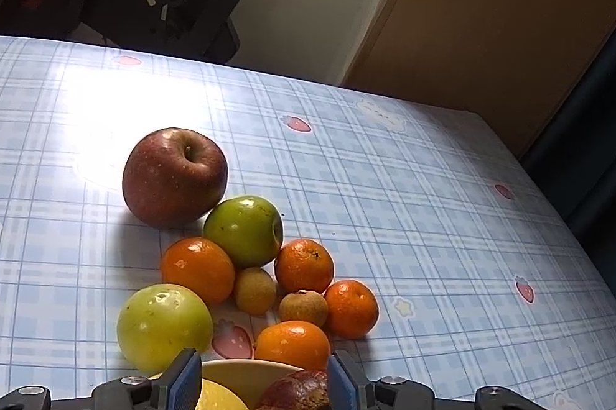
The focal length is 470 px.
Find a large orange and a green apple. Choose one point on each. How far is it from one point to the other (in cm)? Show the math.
Large orange: pixel (305, 264), depth ≈ 28.2 cm
Green apple: pixel (163, 318), depth ≈ 21.2 cm
Difference across the image ≈ 7.5 cm
Depth difference = 28.2 − 21.2 = 7.0 cm
Straight-line distance = √(difference across the image² + depth difference²) = √(7.5² + 7.0²) = 10.3 cm
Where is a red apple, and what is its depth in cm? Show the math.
Position in the image: (173, 181)
Opposite edges: (122, 177), (227, 177)
Span in the image = 227 − 122 = 105 px
Real span ≈ 6.4 cm
Depth = focal length × real span / span in the image = 470 × 6.4 / 105 = 28.6 cm
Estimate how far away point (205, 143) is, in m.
0.282
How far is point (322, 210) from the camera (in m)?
0.366
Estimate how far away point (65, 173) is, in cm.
30.2
